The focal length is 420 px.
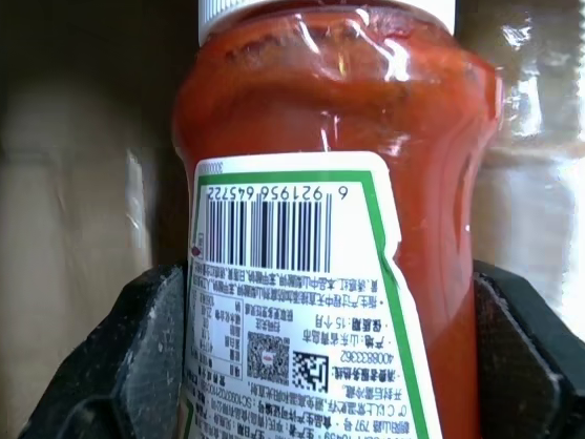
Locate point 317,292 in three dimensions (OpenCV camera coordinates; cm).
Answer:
(0.4, 1.1, 6.3)

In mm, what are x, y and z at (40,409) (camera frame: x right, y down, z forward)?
(-36, 27, 56)

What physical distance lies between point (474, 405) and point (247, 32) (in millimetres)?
73

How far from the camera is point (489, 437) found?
0.07 metres

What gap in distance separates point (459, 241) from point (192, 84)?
0.05 meters

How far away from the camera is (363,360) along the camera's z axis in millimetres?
62

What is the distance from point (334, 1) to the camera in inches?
2.52

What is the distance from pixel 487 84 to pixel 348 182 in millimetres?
29

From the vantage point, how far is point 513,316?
0.07 m

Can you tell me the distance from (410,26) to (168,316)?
6.3 centimetres

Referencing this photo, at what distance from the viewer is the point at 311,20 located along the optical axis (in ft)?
0.20

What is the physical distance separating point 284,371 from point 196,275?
2.3cm

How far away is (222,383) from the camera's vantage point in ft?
0.23

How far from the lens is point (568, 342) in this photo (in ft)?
0.21

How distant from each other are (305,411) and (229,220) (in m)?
0.03

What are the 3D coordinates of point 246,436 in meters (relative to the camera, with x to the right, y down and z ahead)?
(-0.008, 0.036, 0.066)

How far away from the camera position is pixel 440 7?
6.8cm

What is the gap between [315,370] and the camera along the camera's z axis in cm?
6.2
